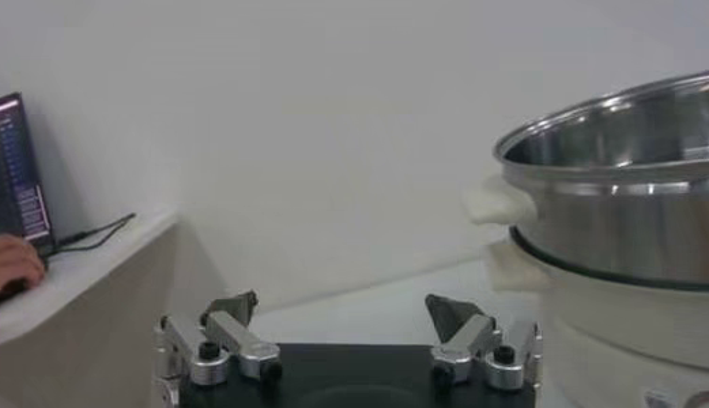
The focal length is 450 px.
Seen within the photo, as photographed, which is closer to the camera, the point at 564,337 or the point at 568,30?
the point at 564,337

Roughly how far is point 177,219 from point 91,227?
152 millimetres

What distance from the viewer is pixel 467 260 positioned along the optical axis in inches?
26.56

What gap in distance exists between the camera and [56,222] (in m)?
0.708

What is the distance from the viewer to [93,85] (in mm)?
656

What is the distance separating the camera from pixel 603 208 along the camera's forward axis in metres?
0.269

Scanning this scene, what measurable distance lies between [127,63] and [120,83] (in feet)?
0.107

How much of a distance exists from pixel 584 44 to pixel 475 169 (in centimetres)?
21.4

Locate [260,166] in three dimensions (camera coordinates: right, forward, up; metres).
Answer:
(-0.142, 0.666, 0.056)

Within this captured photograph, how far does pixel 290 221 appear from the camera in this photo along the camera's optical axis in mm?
680

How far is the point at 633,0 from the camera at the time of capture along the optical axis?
1.953ft

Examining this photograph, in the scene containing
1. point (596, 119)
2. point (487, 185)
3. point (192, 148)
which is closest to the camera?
point (487, 185)

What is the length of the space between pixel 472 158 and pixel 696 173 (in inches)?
16.32

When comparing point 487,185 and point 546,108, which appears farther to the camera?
point 546,108

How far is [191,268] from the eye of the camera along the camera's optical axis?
709 mm

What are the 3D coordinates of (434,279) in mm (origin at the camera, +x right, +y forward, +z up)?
(113, 647, -107)

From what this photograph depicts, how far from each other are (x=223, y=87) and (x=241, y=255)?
0.841 ft

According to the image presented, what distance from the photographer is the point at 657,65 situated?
24.19 inches

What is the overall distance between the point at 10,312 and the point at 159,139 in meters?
0.333

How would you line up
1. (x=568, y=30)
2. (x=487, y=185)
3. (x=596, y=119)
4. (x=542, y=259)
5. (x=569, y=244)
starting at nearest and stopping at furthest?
(x=569, y=244) → (x=542, y=259) → (x=487, y=185) → (x=596, y=119) → (x=568, y=30)

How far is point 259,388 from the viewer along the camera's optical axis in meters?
0.147

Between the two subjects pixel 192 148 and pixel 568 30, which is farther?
pixel 192 148

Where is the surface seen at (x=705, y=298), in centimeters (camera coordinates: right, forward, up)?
(17.9, 24.0, -4.8)
